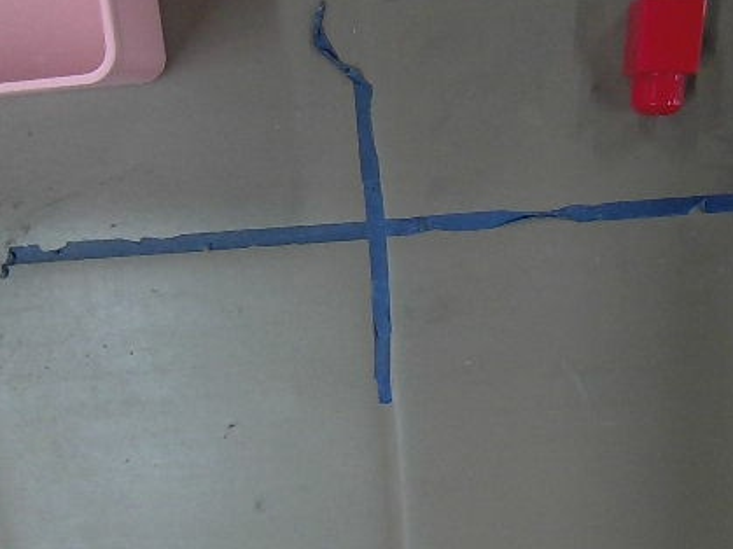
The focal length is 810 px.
Prompt: How far back from the lens is point [256, 425]? [millimetres] Leave out the unit.
Response: 477

Prompt: Measure the straight-line distance from point [707, 203] to point [697, 177]. [millimetres] Leave out the unit.
Response: 16

Prompt: In the actual world, point [214, 495] is how far from point [662, 437]? [millimetres] Leave out the unit.
Response: 269

Prompt: How far apart are point [452, 142] and point [256, 425] in real space, point to point? [millimetres] Leave out the unit.
Response: 198

Prompt: At what distance from the camera does point [662, 437] appear? [millimetres] Leave out the unit.
Response: 465

